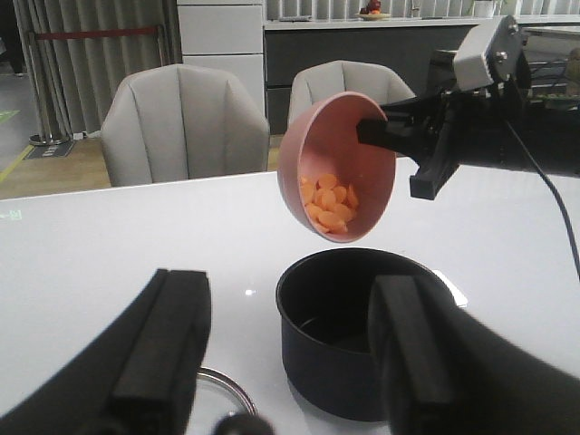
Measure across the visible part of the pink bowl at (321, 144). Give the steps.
True span ≈ 12.6 cm
Opposite edges: (319, 102), (355, 239)
Apparent span = √((355 − 319)² + (239 − 102)²) = 142 px
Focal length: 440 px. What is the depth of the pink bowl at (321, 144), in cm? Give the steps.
Depth = focal length × true span ÷ apparent span = 440 × 12.6 ÷ 142 = 39.0 cm
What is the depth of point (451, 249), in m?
0.677
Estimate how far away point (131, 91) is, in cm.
126.6
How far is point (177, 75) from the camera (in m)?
1.347
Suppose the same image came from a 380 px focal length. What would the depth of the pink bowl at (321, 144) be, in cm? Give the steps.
Depth = focal length × true span ÷ apparent span = 380 × 12.6 ÷ 142 = 33.7 cm
